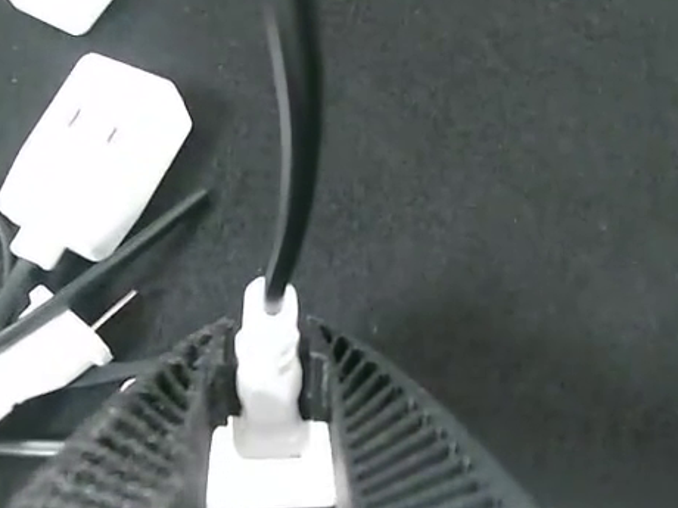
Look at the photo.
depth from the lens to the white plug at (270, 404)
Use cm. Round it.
~12 centimetres.

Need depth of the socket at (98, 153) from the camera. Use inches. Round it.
~6 inches.

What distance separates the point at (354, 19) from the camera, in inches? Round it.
~8 inches.

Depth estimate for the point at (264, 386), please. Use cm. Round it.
~12 centimetres.

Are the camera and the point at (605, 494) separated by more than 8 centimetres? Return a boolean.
True

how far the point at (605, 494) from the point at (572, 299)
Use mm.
~44 millimetres.

